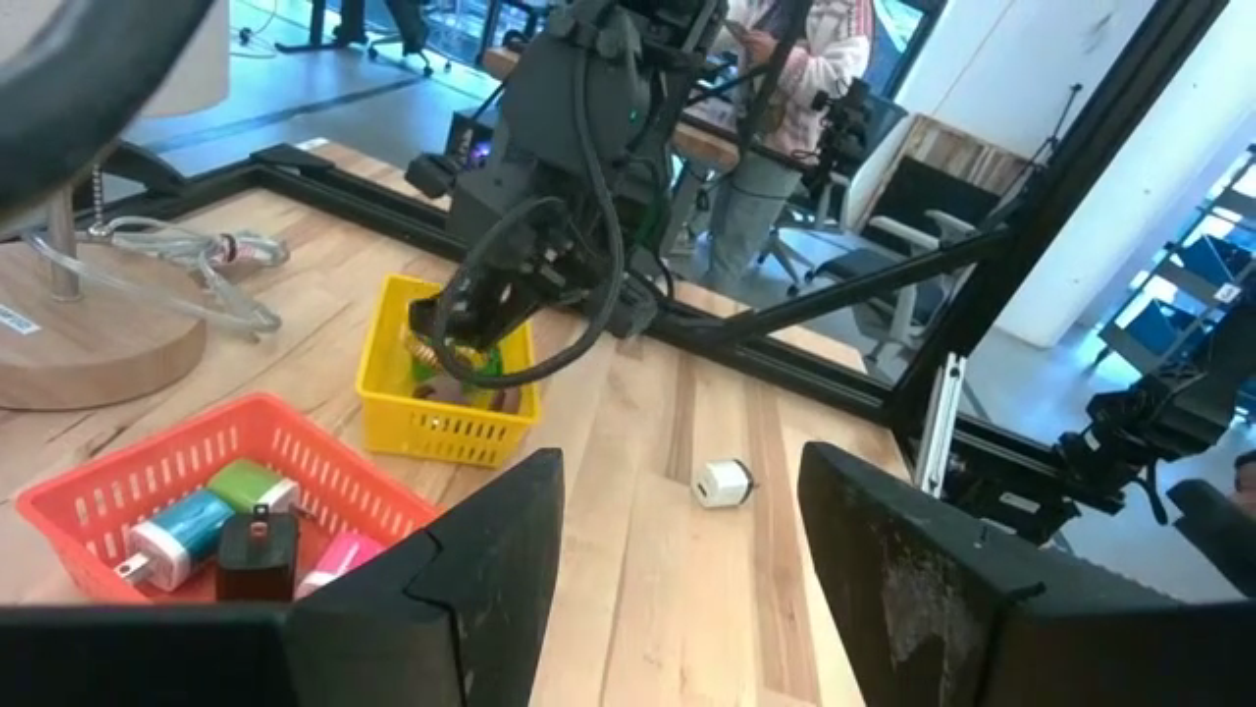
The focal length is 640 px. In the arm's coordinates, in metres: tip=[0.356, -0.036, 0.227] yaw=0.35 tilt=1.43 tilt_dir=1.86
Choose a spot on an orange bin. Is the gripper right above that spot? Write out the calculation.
Orange bin: pixel (99, 499)
Going straight down, the gripper lands: below the picture
Offset right in the picture ≈ -0.189 m
Offset up in the picture ≈ 0.127 m
Picture right, in the arm's axes = (cos(yaw), sin(yaw)) = (cos(0.35), sin(0.35)) = (0.939, 0.343)
Picture up, in the arm's axes = (-sin(yaw), cos(yaw)) = (-0.343, 0.939)
Move = offset right × picture right + offset up × picture up = -0.189 × (0.939, 0.343) + 0.127 × (-0.343, 0.939) = (-0.221, 0.054) m
New position = tip + move = (0.356, -0.036) + (-0.221, 0.054) = (0.135, 0.018) m
Distance to move = √((-0.221)² + 0.054²) = 0.228 m
Lined up (within 0.02 m)? 0.228 ≥ 0.02, so no
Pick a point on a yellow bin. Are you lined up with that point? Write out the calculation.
Yellow bin: pixel (417, 429)
Going straight down, the gripper lands: below the picture
Offset right in the picture ≈ -0.081 m
Offset up in the picture ≈ 0.244 m
Picture right, in the arm's axes = (cos(yaw), sin(yaw)) = (cos(0.35), sin(0.35)) = (0.939, 0.343)
Picture up, in the arm's axes = (-sin(yaw), cos(yaw)) = (-0.343, 0.939)
Move = offset right × picture right + offset up × picture up = -0.081 × (0.939, 0.343) + 0.244 × (-0.343, 0.939) = (-0.160, 0.201) m
New position = tip + move = (0.356, -0.036) + (-0.160, 0.201) = (0.196, 0.165) m
Distance to move = √((-0.160)² + 0.201²) = 0.257 m
Lined up (within 0.02 m)? 0.257 ≥ 0.02, so no
